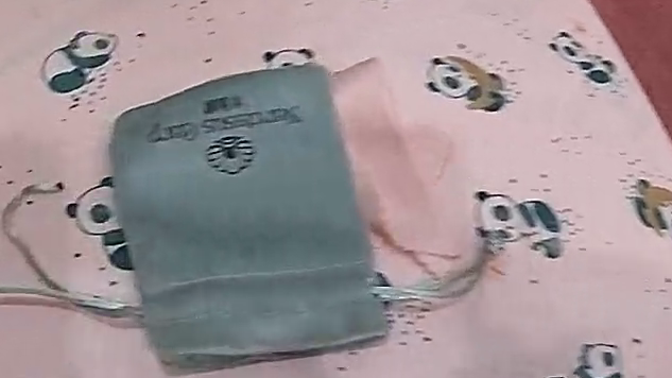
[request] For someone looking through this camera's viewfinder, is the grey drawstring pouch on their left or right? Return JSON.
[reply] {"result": "left"}
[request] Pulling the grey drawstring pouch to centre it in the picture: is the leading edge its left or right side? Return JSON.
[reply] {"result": "right"}
